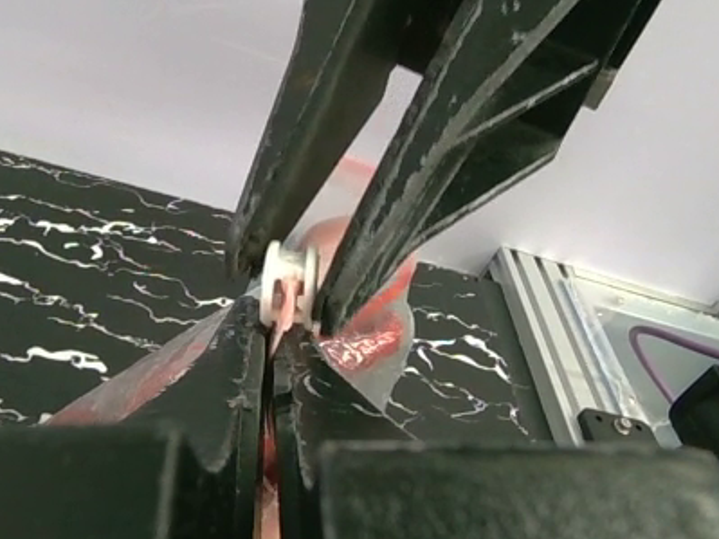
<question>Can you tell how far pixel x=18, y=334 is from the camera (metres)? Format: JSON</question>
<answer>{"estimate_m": 0.452}</answer>
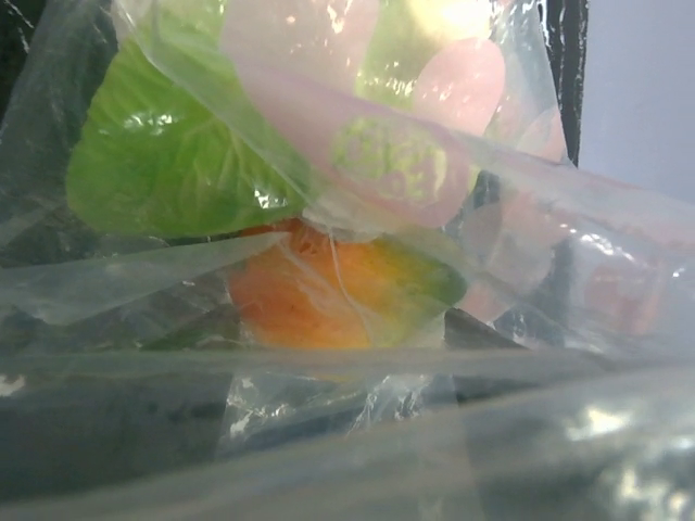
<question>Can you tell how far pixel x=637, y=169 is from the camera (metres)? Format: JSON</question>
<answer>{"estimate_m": 0.427}</answer>
